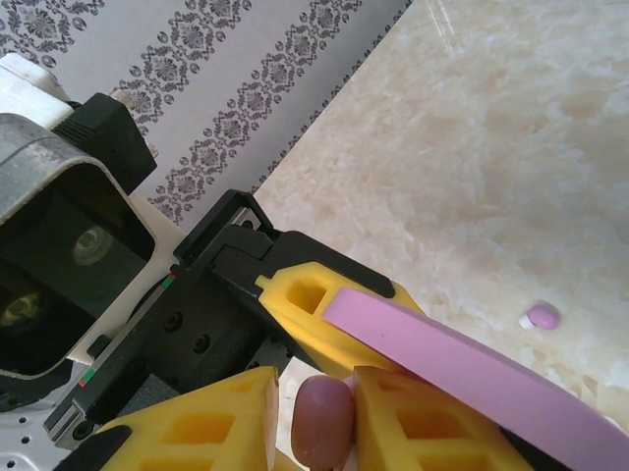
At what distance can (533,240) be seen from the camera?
348 mm

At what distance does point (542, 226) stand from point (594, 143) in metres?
0.09

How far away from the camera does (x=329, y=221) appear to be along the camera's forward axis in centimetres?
51.0

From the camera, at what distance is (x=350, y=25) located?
0.67 metres

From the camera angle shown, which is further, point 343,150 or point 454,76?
point 343,150

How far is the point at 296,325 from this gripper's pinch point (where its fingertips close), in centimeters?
1.7

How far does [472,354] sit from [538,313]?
292 millimetres

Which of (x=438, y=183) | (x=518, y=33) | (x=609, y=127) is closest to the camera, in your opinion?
(x=609, y=127)

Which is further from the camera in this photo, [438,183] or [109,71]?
[109,71]

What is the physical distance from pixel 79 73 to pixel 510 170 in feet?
1.77

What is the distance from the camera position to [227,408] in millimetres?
70

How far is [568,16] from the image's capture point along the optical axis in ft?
1.43

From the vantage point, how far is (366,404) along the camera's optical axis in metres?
0.07

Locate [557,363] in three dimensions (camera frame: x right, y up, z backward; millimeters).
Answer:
(187, -96, -295)

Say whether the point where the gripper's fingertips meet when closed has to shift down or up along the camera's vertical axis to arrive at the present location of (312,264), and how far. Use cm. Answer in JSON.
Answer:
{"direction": "up", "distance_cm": 2.8}

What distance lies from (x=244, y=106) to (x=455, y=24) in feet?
1.12

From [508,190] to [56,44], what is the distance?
555 mm

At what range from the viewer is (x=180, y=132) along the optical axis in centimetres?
60.1

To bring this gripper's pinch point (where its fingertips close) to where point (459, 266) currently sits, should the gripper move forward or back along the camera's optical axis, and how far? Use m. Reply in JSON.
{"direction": "forward", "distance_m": 0.284}

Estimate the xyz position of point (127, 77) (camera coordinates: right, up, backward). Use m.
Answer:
(-0.259, 0.225, -0.529)

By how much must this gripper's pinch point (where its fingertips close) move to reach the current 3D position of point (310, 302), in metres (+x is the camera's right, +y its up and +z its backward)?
(-0.002, 0.018, -0.015)

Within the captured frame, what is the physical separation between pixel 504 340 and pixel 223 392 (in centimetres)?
31.0

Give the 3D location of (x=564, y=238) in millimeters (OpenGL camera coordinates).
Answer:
(217, 1, -333)

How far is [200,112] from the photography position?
603 millimetres

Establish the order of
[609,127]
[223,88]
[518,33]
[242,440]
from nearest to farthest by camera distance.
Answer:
[242,440]
[609,127]
[518,33]
[223,88]

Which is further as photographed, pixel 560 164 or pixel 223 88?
pixel 223 88

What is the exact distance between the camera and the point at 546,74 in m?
0.42
